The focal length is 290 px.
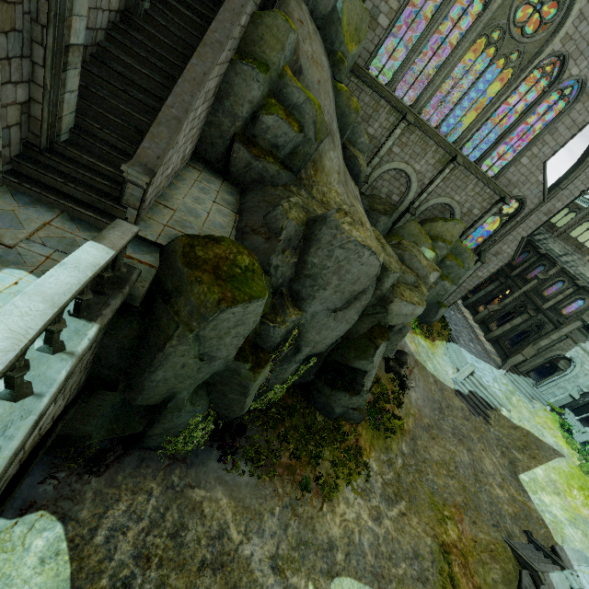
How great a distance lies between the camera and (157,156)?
20.6 feet

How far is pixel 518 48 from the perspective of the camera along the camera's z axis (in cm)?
1745

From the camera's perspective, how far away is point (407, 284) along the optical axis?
12523 millimetres

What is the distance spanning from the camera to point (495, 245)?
25969 millimetres

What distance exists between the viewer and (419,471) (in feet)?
50.5

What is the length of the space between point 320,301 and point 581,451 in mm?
27556

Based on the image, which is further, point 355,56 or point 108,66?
point 355,56

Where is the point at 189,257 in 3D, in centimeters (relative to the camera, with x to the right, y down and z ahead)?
(-229, -81, 639)

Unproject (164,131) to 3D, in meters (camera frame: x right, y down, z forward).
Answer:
(-2.83, -3.55, 6.40)

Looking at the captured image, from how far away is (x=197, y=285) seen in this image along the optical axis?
604 centimetres

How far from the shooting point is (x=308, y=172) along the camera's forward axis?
13.0 m

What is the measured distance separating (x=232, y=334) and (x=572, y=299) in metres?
32.0

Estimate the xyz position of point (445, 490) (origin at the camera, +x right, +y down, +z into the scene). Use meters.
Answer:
(7.75, 10.05, 15.07)

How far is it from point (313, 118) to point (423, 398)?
1781cm

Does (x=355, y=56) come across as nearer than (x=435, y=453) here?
Yes

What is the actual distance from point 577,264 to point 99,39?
121 ft

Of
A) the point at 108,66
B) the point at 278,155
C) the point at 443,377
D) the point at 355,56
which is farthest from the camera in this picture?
the point at 443,377

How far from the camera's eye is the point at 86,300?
419 cm

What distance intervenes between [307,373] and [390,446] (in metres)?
6.78

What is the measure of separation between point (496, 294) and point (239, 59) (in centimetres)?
3354

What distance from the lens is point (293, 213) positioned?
9.16 meters

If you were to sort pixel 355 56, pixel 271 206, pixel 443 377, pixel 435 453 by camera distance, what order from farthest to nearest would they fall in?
pixel 443 377 → pixel 435 453 → pixel 355 56 → pixel 271 206

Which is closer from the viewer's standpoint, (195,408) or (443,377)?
(195,408)
